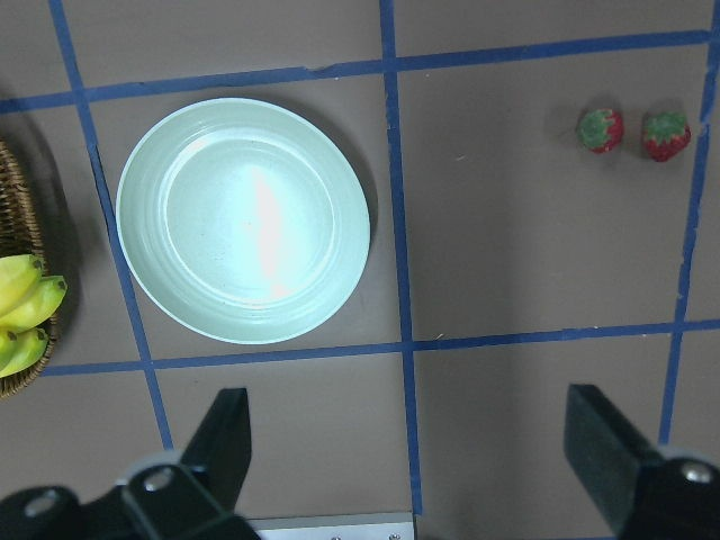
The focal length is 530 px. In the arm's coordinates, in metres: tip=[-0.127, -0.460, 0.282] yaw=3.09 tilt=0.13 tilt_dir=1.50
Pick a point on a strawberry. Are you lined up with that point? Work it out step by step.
Strawberry: at (601, 129)
Spot straight below the gripper: (391, 202)
Offset right in the image ~ 0.151 m
Offset up in the image ~ 0.056 m
Image right, in the arm's axes = (cos(yaw), sin(yaw)) = (cos(3.09), sin(3.09)) = (-0.999, 0.052)
Image up, in the arm's axes = (-sin(yaw), cos(yaw)) = (-0.052, -0.999)
Move = offset right * image right + offset up * image up = 0.151 * (-0.999, 0.052) + 0.056 * (-0.052, -0.999) = (-0.154, -0.048) m
New position = tip + move = (-0.127, -0.460) + (-0.154, -0.048) = (-0.281, -0.508) m
Length of the move = sqrt((-0.154)**2 + (-0.048)**2) = 0.161 m
Lined up (within 0.02 m)? 0.161 >= 0.02, so no
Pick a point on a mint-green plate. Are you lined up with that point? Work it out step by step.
Mint-green plate: at (243, 224)
Spot straight below the gripper: (391, 202)
Offset right in the image ~ -0.120 m
Offset up in the image ~ -0.014 m
Image right, in the arm's axes = (cos(yaw), sin(yaw)) = (cos(3.09), sin(3.09)) = (-0.999, 0.052)
Image up, in the arm's axes = (-sin(yaw), cos(yaw)) = (-0.052, -0.999)
Move = offset right * image right + offset up * image up = -0.120 * (-0.999, 0.052) + (-0.014) * (-0.052, -0.999) = (0.121, 0.008) m
New position = tip + move = (-0.127, -0.460) + (0.121, 0.008) = (-0.006, -0.452) m
Length of the move = sqrt(0.121**2 + 0.008**2) = 0.121 m
Lined up (within 0.02 m)? 0.121 >= 0.02, so no
